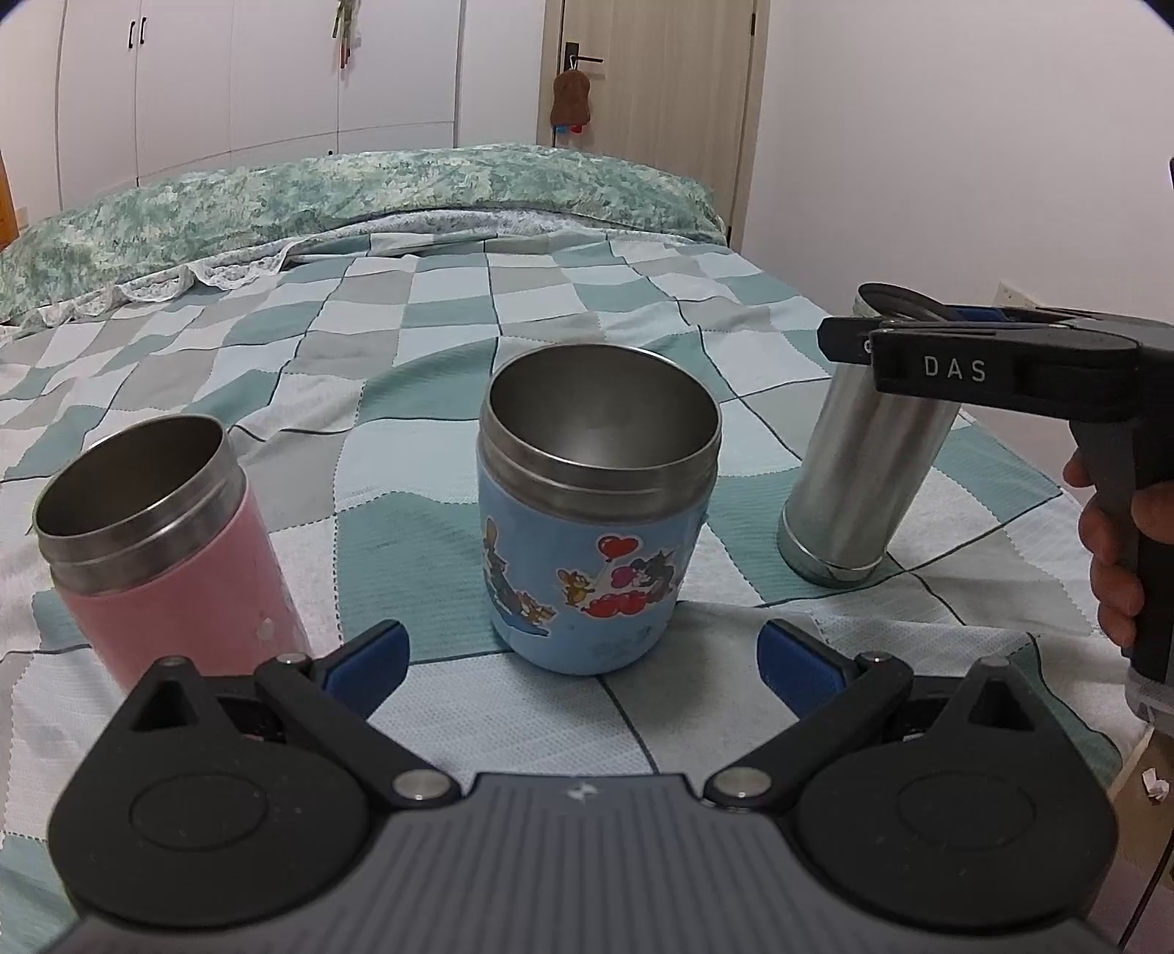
The side of the image the blue cartoon cup @ (596, 442) must move toward to reach the pink cup @ (152, 538) is the left.
Pushing the pink cup @ (152, 538) to the blue cartoon cup @ (596, 442) moves it, in depth from the camera, farther
